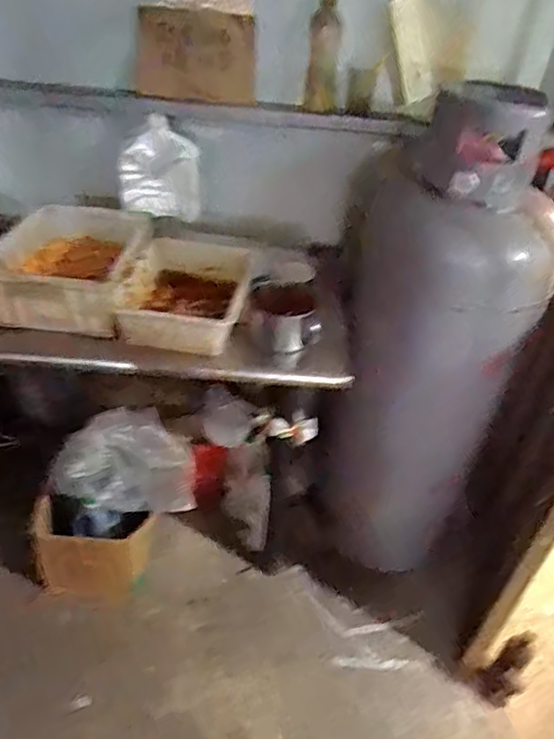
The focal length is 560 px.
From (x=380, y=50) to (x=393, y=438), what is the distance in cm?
84.7

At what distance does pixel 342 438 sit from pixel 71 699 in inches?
32.54

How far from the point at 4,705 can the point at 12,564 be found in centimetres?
30.9

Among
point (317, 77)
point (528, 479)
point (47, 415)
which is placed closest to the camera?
point (317, 77)

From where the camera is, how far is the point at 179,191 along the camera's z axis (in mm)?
1250

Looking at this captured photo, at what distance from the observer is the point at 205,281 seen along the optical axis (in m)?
1.222

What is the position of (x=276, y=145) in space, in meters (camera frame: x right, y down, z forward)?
(-0.001, -0.490, 1.220)

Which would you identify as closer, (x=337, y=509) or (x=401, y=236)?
(x=401, y=236)

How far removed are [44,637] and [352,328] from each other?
1.003m

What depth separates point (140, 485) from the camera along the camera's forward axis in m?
1.279

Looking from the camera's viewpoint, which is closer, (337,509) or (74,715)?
(74,715)

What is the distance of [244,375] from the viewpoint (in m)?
1.032

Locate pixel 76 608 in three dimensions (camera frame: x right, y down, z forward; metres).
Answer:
(-0.465, 0.554, 1.310)

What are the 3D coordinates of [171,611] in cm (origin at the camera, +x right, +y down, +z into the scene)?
(-24.9, 57.2, 134.0)

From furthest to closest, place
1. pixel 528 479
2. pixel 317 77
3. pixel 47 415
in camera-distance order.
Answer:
1. pixel 47 415
2. pixel 528 479
3. pixel 317 77

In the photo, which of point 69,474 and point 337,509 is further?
point 337,509

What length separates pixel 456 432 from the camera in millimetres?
1260

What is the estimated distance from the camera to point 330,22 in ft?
3.564

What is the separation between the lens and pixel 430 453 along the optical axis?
1313 millimetres

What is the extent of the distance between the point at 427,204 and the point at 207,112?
495mm

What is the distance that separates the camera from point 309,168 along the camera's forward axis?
1.281 metres

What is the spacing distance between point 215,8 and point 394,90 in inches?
15.59

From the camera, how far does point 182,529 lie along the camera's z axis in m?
1.420
